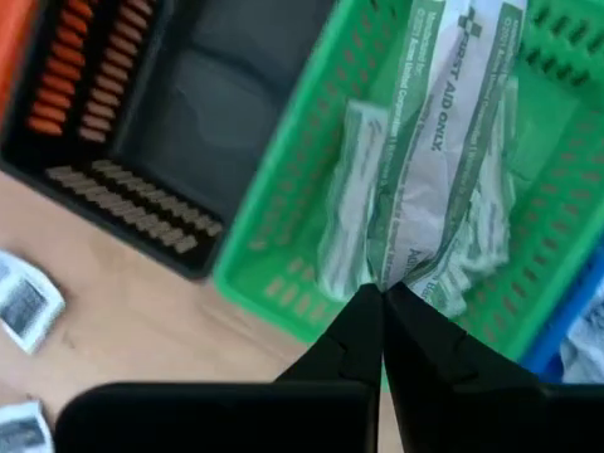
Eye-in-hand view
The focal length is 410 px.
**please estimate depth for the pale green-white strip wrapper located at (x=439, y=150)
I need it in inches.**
3.9in

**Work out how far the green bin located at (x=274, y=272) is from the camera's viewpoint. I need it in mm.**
181mm

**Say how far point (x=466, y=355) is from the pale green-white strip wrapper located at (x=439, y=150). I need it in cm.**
5.4cm

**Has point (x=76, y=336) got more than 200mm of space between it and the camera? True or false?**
true

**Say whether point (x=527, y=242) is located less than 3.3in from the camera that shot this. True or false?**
false

